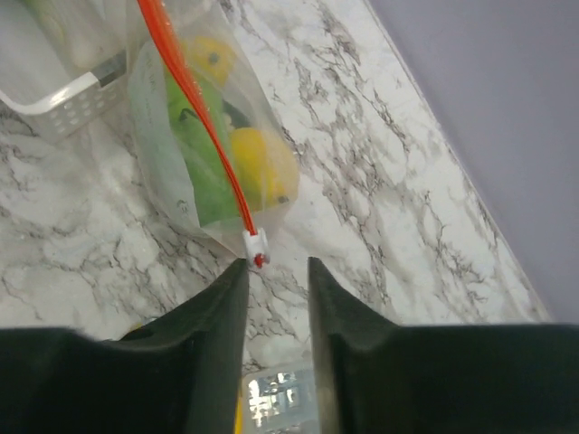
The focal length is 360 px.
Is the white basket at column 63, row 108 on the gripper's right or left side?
Left
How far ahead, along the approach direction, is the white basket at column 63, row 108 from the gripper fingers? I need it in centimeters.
18.0 centimetres
